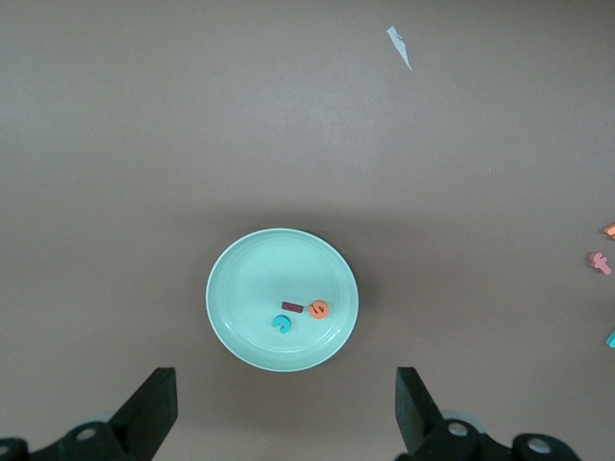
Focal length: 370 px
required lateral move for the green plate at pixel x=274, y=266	left
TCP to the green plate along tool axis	332 mm
